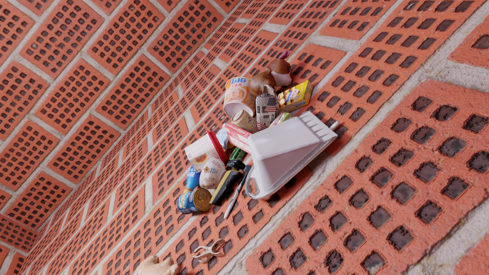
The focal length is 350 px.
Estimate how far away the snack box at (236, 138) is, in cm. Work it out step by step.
Edges: (225, 124), (251, 153)
Physical size: about 13.0 cm
Size in pixels = sqrt((251 - 225)^2 + (153 - 124)^2) = 39 px
Distance = focal length * physical size / size in pixels = 350 * 13.0 / 39 = 116.7 cm
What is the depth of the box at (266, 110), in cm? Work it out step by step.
Edges: (265, 84), (267, 127)
Physical size: about 13.8 cm
Size in pixels = sqrt((267 - 265)^2 + (127 - 84)^2) = 43 px
Distance = focal length * physical size / size in pixels = 350 * 13.8 / 43 = 112.3 cm
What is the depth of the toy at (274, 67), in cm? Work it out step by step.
Edges: (250, 95), (290, 65)
Physical size: about 18.4 cm
Size in pixels = sqrt((290 - 250)^2 + (95 - 65)^2) = 50 px
Distance = focal length * physical size / size in pixels = 350 * 18.4 / 50 = 128.8 cm
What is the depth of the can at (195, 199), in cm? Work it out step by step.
Edges: (177, 207), (211, 195)
Physical size: about 12.4 cm
Size in pixels = sqrt((211 - 177)^2 + (207 - 195)^2) = 36 px
Distance = focal length * physical size / size in pixels = 350 * 12.4 / 36 = 120.6 cm
